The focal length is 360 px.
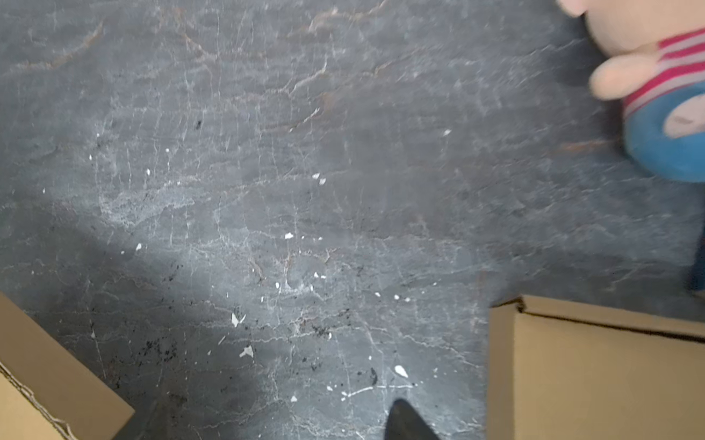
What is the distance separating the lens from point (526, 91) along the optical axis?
32.4 centimetres

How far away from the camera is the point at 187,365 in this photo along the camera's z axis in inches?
10.45

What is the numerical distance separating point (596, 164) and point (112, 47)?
18.44 inches

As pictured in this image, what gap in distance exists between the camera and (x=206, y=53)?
1.146 feet

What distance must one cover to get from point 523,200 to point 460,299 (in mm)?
84

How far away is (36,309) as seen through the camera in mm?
278

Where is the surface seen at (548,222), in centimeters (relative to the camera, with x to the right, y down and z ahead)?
(13.3, 0.1, 29.3)

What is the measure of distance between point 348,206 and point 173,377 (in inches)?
7.37

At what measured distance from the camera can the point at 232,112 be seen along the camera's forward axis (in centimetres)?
32.8

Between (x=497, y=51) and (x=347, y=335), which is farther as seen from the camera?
(x=497, y=51)

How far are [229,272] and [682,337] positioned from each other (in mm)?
271

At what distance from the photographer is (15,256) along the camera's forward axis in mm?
292

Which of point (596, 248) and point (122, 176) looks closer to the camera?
point (596, 248)

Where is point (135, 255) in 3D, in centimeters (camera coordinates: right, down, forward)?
(-19.4, 3.0, 29.1)

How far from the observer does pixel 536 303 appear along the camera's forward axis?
0.227m

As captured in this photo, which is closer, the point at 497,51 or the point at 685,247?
the point at 685,247

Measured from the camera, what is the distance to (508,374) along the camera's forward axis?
227 millimetres

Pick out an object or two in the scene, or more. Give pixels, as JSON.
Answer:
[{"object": "box", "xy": [7, 388]}]
